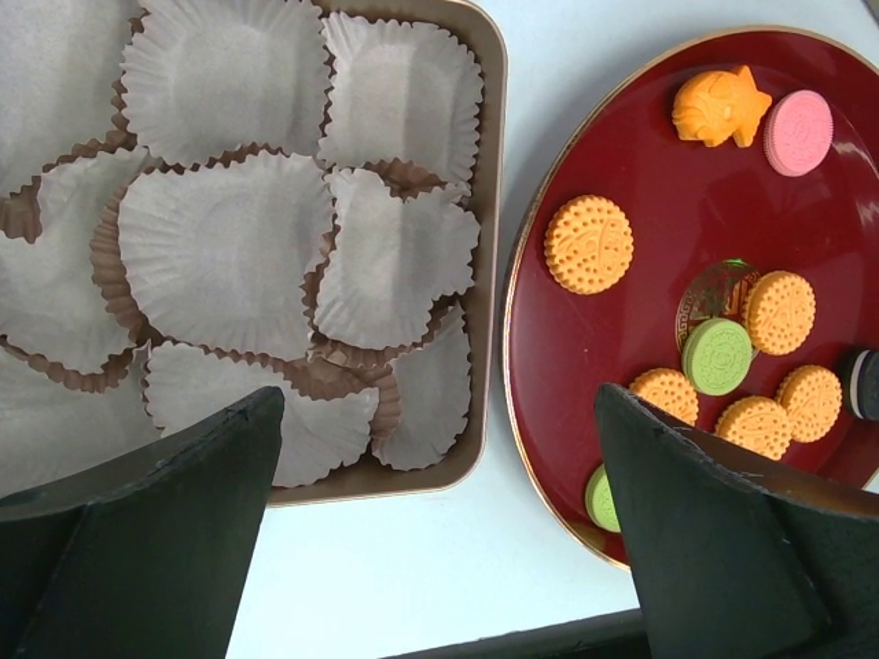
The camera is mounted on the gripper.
(1) In an image editor, if I drag the gripper horizontally until it overlaps the green cookie at pixel x=718, y=349, which direction, right or left, do I drag?
Solution: right
(2) If the left side of the image is trimmed away right up to the gripper, is the green cookie at pixel x=718, y=349 removed?
Solution: no
